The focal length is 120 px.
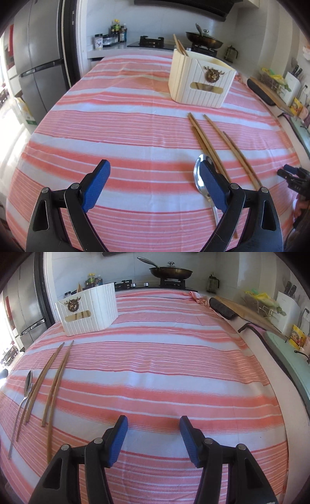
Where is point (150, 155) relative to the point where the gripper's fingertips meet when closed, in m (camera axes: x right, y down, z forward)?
(-0.004, 0.009, 0.059)

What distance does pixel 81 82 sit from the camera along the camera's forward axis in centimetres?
36.2

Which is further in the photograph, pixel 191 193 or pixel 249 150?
pixel 249 150

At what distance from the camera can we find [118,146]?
195 mm

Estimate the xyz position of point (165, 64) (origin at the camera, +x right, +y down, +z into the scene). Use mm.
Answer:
(60, -326, 544)

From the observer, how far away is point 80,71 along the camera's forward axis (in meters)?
0.596

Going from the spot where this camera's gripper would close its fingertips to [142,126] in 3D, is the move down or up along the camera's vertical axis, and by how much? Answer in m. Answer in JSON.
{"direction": "up", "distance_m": 0.037}

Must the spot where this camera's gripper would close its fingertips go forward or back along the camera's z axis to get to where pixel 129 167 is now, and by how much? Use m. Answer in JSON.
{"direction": "forward", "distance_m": 0.040}

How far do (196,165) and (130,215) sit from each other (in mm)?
116

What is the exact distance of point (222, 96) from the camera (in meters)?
0.280

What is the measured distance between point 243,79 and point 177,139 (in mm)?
720

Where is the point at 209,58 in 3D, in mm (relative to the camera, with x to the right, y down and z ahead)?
(182, -228, 310)

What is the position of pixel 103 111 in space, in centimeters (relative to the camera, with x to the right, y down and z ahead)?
(-11.4, -3.9, 25.3)

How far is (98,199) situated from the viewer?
12.8cm

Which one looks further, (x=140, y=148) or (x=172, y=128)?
(x=172, y=128)

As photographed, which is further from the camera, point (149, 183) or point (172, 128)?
point (172, 128)

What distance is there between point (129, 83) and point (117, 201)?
0.320m

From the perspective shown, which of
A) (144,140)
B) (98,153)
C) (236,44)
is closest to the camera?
(98,153)

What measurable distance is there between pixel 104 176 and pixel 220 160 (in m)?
0.189

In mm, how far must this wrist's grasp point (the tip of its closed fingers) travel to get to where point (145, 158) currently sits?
57

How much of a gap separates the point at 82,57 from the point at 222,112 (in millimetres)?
786

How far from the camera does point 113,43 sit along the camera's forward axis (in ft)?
2.393

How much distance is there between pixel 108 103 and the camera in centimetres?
27.1

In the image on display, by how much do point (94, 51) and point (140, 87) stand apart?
546mm

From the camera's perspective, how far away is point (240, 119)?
28.8 cm

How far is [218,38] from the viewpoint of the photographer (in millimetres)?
863

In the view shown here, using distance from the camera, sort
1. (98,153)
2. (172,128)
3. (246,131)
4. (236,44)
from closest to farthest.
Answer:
(98,153)
(172,128)
(246,131)
(236,44)
